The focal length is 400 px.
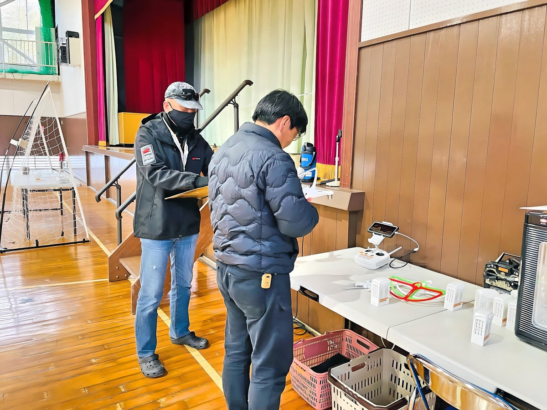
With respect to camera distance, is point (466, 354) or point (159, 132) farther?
point (159, 132)

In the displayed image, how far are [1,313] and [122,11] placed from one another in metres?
6.31

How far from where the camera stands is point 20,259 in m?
3.96

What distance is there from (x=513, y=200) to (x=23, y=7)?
1185 cm

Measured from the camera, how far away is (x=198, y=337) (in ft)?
7.84

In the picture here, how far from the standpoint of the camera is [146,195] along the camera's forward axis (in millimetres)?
2057

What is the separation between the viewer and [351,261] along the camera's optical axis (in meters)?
1.99

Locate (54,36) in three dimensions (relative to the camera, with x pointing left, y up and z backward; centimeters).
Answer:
(541, 415, -988)

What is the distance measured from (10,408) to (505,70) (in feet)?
8.52

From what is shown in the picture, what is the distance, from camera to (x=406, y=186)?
6.72 feet

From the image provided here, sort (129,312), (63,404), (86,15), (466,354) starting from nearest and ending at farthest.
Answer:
(466,354)
(63,404)
(129,312)
(86,15)

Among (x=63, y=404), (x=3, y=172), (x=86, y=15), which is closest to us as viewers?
(x=63, y=404)

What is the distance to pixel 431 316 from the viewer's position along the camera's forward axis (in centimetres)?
139

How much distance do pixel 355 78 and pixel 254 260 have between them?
4.68 ft

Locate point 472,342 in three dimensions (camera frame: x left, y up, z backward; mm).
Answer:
(-601, -416, -1213)

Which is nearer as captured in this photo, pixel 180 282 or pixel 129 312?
pixel 180 282

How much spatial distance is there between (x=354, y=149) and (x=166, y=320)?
1702mm

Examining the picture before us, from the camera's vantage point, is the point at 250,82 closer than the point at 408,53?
No

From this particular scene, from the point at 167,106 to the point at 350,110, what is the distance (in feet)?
3.40

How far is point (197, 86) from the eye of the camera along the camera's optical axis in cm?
798

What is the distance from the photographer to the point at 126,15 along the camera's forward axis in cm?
741

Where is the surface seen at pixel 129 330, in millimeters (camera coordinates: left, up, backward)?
(933, -809, -2592)

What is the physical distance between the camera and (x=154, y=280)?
2.05m
